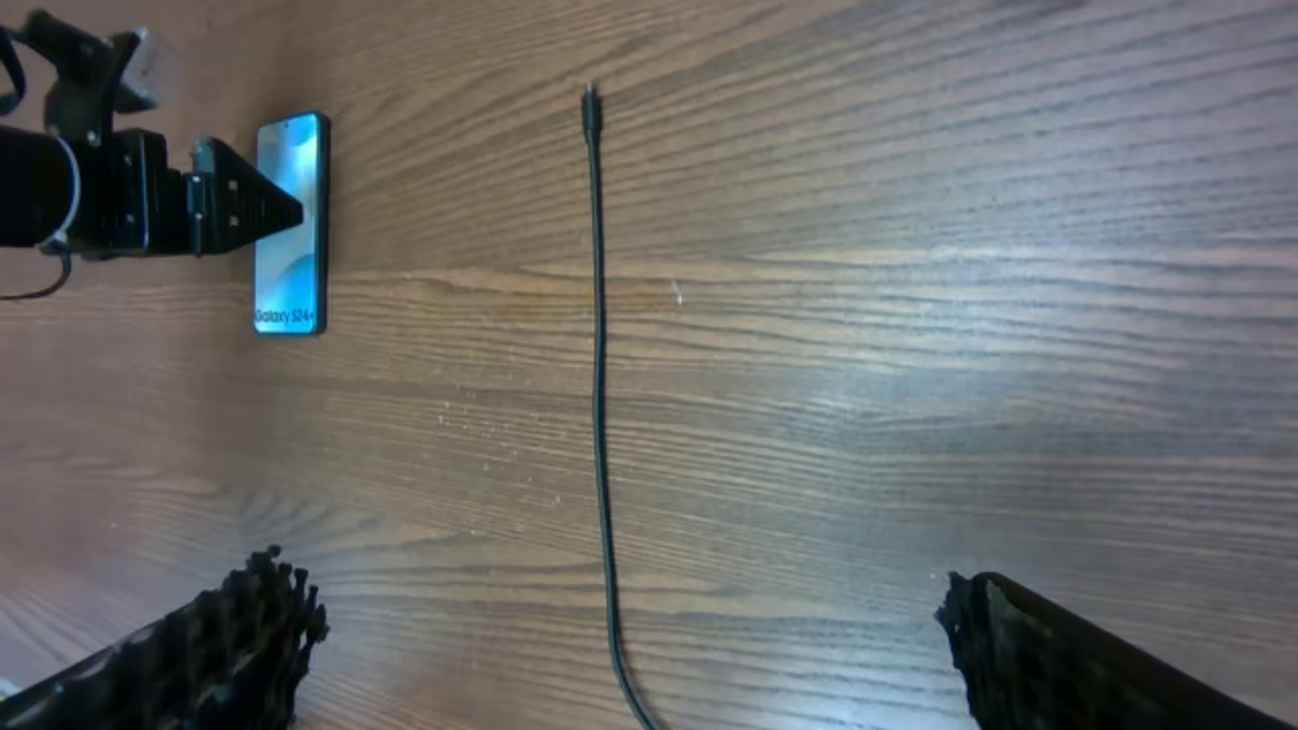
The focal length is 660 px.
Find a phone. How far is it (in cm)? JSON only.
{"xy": [291, 260], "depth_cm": 47.0}
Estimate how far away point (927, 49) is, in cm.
28.3
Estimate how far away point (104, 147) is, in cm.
36.3
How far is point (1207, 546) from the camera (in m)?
0.24
